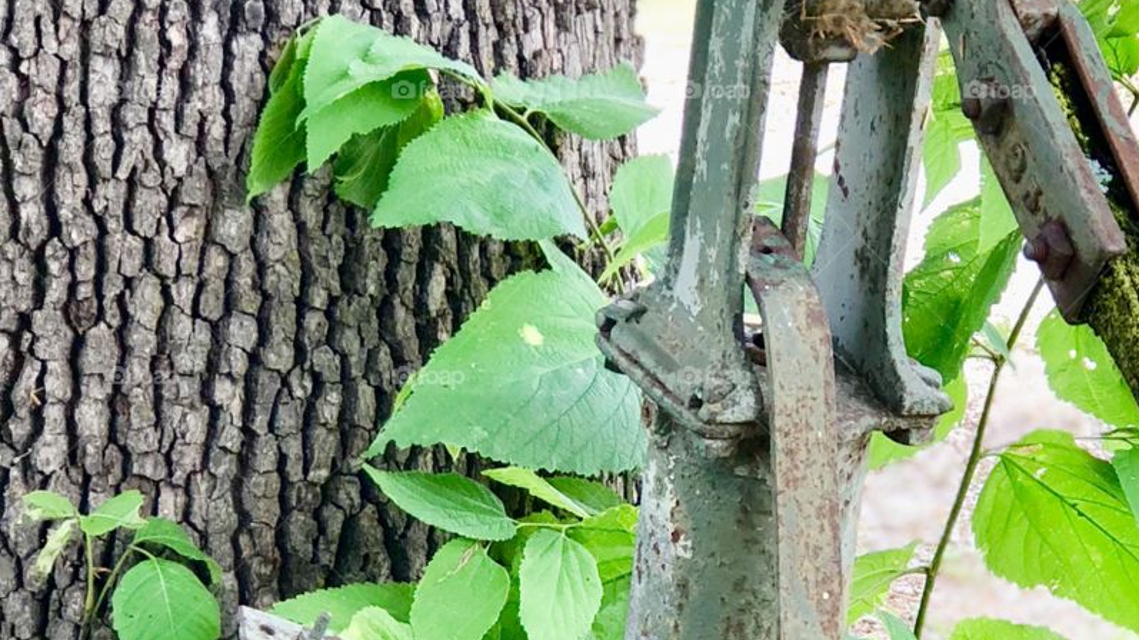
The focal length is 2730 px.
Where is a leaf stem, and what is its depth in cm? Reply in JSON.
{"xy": [972, 460], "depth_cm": 158.7}
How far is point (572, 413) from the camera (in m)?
1.550
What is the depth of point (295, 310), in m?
1.651
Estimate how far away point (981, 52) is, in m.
1.084
